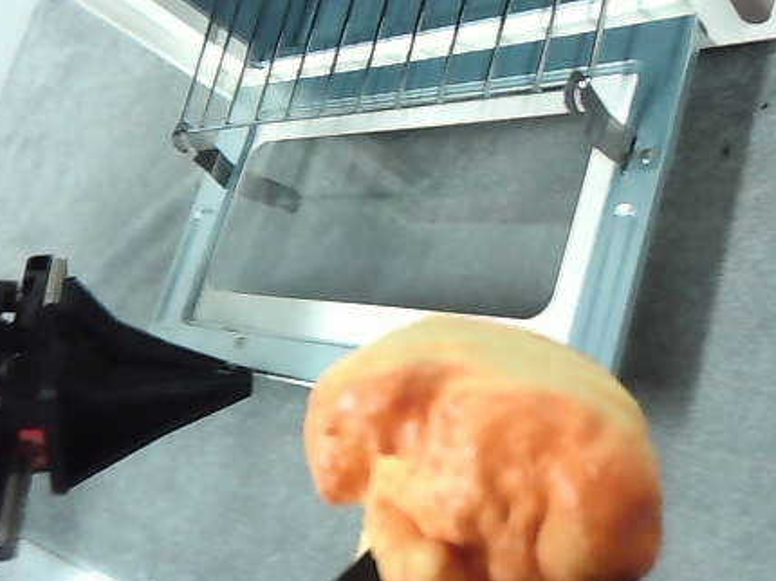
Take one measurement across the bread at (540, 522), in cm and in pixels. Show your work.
Physical size ≈ 3.3 cm
Endpoints: (379, 572), (658, 487)
Apparent size = √((658 - 379)² + (572 - 487)²) = 292 px
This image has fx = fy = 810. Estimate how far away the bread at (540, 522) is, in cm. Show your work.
Distance from the camera = focal length · physical size / apparent size = 810 · 3.3 / 292 = 9.2 cm
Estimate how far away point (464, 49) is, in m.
0.374
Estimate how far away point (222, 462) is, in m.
0.448
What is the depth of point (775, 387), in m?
0.286
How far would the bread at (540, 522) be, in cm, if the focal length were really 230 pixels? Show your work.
Distance from the camera = focal length · physical size / apparent size = 230 · 3.3 / 292 = 2.6 cm
